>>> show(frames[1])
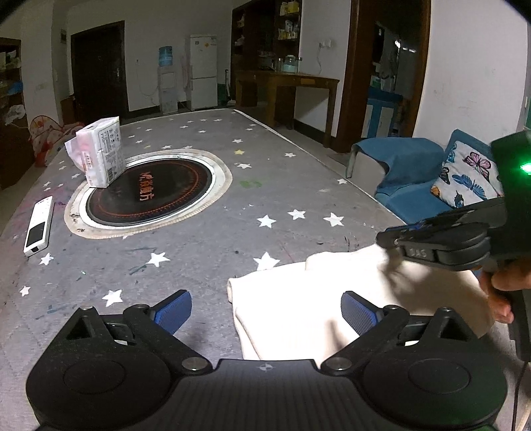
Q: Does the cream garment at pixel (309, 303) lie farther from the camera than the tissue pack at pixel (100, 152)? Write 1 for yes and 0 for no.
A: 0
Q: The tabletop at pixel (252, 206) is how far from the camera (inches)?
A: Roughly 13.6 inches.
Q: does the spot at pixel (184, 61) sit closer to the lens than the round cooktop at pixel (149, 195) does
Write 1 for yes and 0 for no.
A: 0
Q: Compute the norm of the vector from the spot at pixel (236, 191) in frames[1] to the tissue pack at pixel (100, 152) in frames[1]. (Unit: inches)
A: Straight line: 10.4 inches.
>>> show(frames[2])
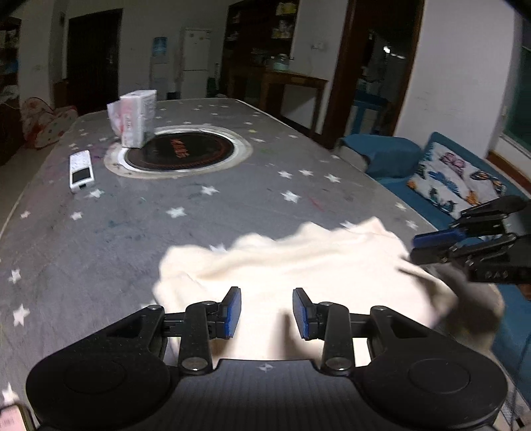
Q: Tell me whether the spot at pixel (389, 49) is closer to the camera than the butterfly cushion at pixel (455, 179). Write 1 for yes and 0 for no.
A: 0
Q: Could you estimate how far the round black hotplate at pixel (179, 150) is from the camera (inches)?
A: The camera is 18.5 inches from the round black hotplate at pixel (179, 150).
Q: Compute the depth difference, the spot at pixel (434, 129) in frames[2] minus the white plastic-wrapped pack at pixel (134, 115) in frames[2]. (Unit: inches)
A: The spot at pixel (434, 129) in frames[2] is 39.1 inches farther back.
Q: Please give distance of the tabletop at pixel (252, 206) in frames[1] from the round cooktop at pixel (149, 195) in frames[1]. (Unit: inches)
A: Roughly 6.9 inches in a straight line.
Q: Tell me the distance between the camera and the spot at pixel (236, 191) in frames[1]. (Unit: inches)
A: It's 14.8 inches away.
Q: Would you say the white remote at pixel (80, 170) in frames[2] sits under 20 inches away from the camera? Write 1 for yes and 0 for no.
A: 1
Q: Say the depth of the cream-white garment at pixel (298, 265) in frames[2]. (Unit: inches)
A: The camera is 9.2 inches from the cream-white garment at pixel (298, 265) in frames[2].
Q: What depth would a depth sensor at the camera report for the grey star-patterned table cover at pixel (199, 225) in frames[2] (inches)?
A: The grey star-patterned table cover at pixel (199, 225) in frames[2] sits about 11.2 inches away.
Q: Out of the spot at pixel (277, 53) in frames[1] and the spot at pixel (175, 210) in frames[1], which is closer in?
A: It's the spot at pixel (175, 210) in frames[1].
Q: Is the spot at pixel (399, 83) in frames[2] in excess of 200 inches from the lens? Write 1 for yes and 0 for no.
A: 0
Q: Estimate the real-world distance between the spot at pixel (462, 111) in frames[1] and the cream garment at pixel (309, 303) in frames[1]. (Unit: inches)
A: Straight line: 70.0 inches.
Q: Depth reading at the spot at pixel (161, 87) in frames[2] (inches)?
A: Depth: 144.3 inches.
